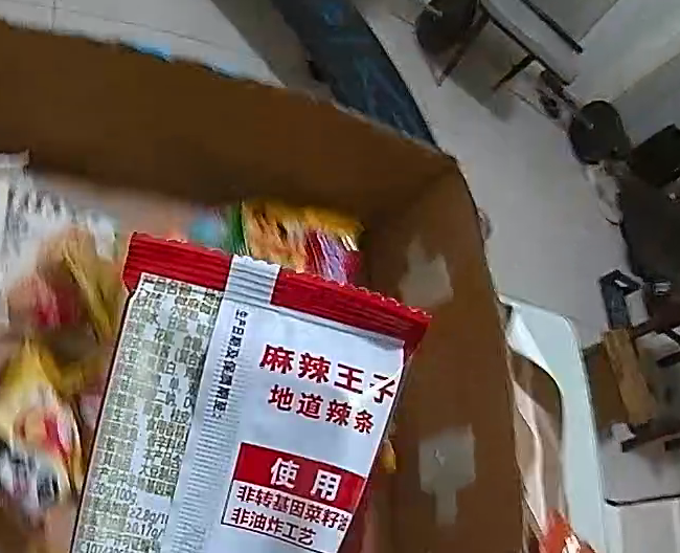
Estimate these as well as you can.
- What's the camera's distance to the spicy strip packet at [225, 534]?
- 10.9 cm, roughly.
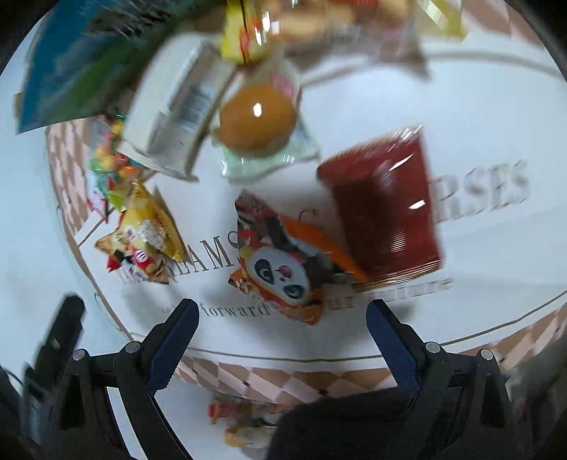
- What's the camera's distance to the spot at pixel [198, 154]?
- 15.4 cm, roughly.
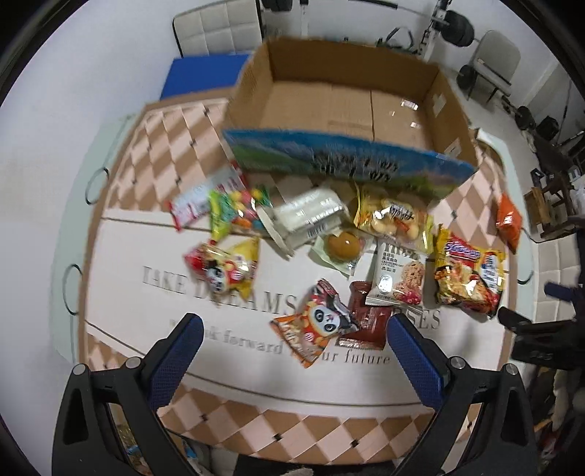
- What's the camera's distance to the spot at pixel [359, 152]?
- 23.8 cm, roughly.
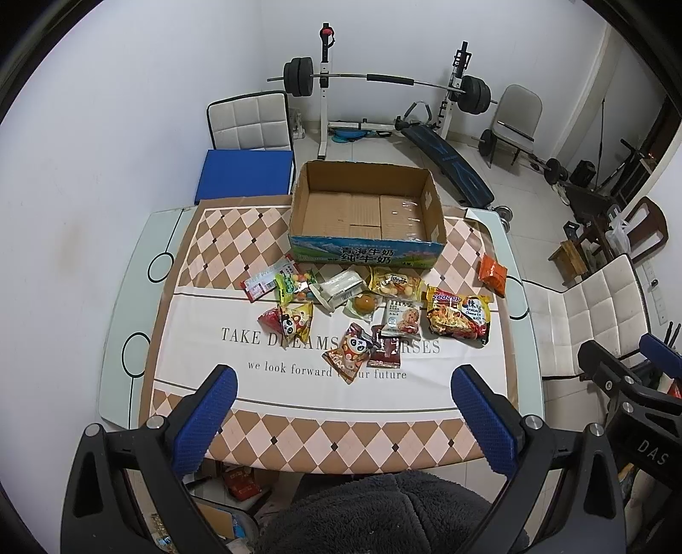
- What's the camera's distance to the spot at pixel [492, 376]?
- 49.6 cm, roughly.
